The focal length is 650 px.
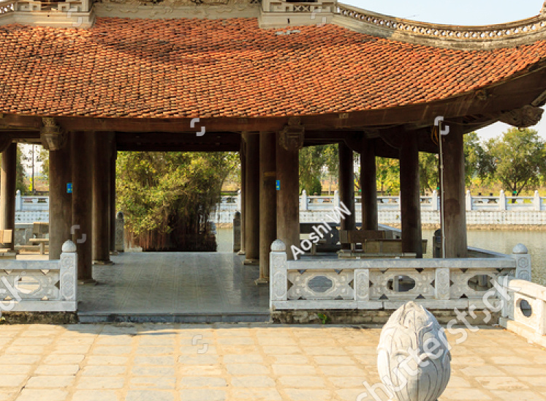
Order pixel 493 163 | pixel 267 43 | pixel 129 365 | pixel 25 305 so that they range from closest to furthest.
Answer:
pixel 129 365
pixel 25 305
pixel 267 43
pixel 493 163

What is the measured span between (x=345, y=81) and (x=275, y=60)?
1443 millimetres

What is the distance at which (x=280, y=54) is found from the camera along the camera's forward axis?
449 inches

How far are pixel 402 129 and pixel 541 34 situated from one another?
121 inches

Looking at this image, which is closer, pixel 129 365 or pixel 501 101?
pixel 129 365

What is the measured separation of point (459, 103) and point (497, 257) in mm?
2432

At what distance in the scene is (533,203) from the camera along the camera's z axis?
3780 centimetres

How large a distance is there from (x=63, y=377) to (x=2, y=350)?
4.99ft

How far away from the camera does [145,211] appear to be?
23.0 m

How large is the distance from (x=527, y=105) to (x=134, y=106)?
5989mm

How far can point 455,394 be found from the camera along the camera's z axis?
6.67 m

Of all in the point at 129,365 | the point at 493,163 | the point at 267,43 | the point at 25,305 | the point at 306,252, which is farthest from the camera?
the point at 493,163

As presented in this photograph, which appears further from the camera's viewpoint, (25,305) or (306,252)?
(306,252)

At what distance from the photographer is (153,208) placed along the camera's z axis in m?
22.9

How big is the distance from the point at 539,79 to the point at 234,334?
577cm

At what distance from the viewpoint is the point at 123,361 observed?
24.9ft

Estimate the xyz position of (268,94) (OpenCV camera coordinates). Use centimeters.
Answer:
(-8, -168, 1014)

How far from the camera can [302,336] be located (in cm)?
906

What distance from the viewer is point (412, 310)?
11.9ft

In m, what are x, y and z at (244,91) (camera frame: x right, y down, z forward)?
(-0.46, -1.72, 10.15)

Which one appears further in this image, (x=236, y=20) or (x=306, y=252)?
(x=306, y=252)

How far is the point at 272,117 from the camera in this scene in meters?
9.68

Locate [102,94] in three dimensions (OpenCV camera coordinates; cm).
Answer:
(-264, -163, 971)
